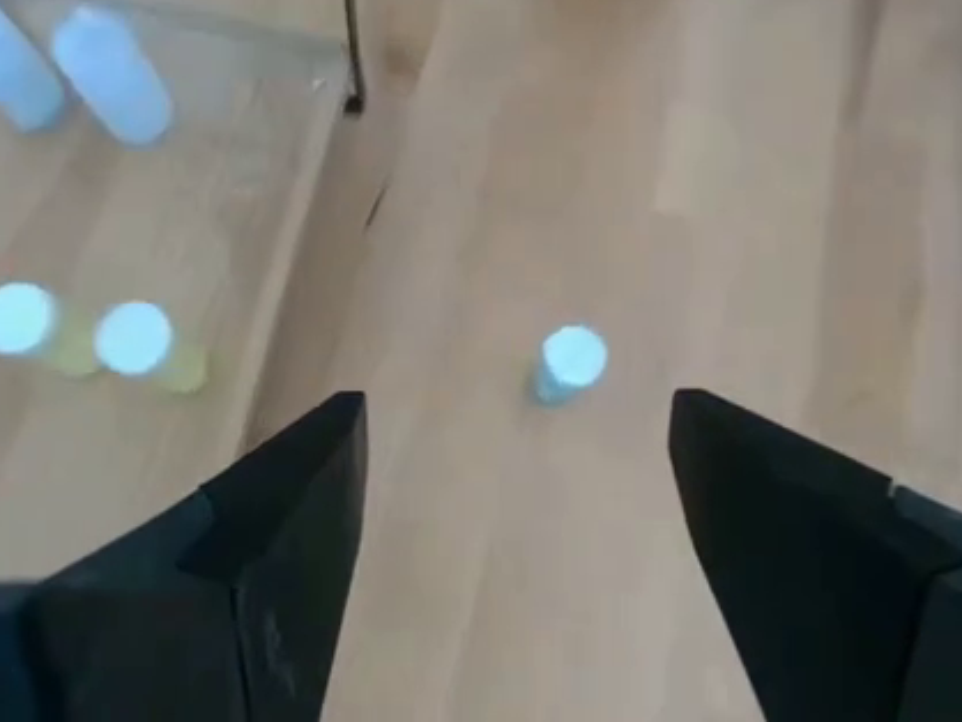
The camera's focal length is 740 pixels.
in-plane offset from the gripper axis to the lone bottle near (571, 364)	right: 4.2 centimetres, down: 7.8 centimetres
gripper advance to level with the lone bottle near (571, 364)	18.9 centimetres
